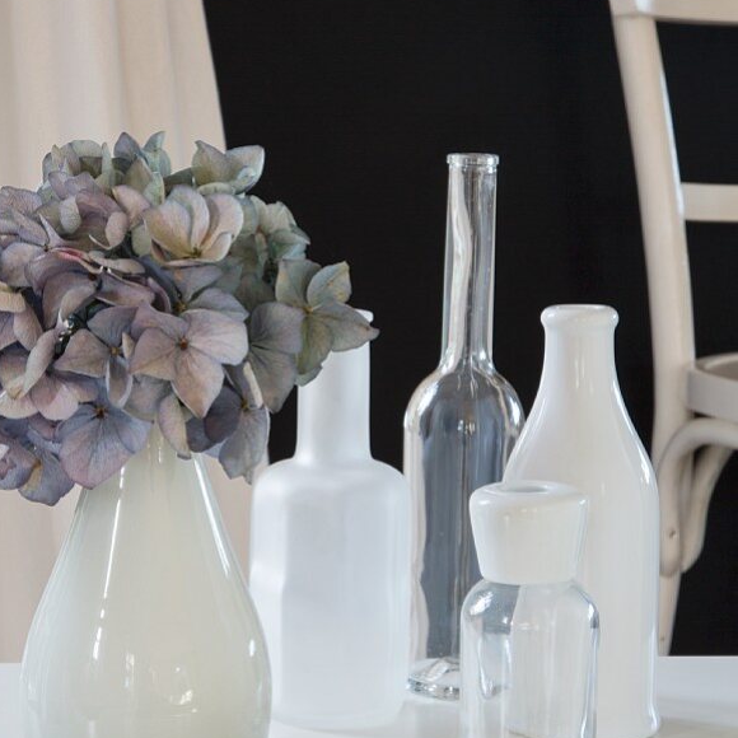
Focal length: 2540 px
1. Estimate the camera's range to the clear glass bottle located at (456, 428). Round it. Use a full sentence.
Measured from the camera, the clear glass bottle located at (456, 428) is 44 inches away.
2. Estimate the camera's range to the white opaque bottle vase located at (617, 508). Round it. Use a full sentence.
Measured from the camera, the white opaque bottle vase located at (617, 508) is 40 inches away.
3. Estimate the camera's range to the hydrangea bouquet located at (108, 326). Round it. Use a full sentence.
Measured from the camera, the hydrangea bouquet located at (108, 326) is 35 inches away.
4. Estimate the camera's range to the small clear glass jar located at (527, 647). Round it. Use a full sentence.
Measured from the camera, the small clear glass jar located at (527, 647) is 38 inches away.
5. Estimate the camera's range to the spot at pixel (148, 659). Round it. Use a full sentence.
Measured from the camera, the spot at pixel (148, 659) is 36 inches away.
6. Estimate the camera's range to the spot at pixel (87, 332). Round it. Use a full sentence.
Measured from the camera, the spot at pixel (87, 332) is 35 inches away.
